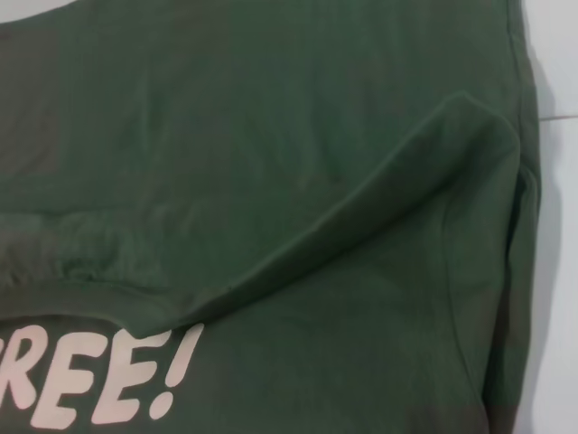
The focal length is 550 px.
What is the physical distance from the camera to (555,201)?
0.852 feet

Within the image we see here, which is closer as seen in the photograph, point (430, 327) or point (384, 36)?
point (430, 327)

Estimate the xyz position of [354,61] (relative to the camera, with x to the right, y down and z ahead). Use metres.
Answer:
(0.040, -0.105, 0.364)

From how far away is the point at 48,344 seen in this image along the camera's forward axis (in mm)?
321

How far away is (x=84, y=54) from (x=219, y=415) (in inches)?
14.76

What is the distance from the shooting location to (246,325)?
27.9 centimetres

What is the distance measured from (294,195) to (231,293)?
0.227 ft

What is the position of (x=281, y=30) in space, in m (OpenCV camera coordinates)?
(-0.010, -0.142, 0.414)

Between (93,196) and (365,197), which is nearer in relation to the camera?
(365,197)

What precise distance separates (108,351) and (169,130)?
0.165m

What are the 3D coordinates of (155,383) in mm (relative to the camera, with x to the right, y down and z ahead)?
(-70, 84, 280)

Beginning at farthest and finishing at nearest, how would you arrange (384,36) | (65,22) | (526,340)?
(65,22), (384,36), (526,340)

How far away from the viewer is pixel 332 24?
395 millimetres

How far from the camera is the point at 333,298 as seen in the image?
26.8 cm

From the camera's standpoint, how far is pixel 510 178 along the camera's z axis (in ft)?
0.811

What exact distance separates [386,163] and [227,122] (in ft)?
0.508

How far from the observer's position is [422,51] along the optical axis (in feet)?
1.133

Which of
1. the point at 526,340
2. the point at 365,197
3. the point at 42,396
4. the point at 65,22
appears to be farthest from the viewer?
the point at 65,22

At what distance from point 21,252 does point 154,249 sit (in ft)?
0.361

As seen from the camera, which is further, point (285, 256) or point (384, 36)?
point (384, 36)

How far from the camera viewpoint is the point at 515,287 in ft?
0.757

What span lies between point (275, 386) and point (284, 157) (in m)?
0.141

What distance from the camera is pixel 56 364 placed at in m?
0.310
